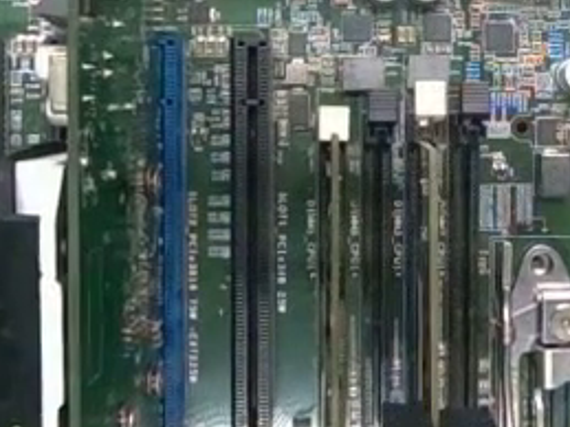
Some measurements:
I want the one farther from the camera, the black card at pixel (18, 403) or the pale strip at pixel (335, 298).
The pale strip is further away.

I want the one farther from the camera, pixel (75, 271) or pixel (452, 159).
Pixel (452, 159) is further away.

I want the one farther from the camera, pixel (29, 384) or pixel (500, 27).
Pixel (500, 27) is further away.

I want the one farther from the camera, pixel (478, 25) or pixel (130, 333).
Pixel (478, 25) is further away.

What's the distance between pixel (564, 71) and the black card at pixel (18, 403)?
approx 13.0 cm

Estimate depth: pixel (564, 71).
Around 19.1 cm.

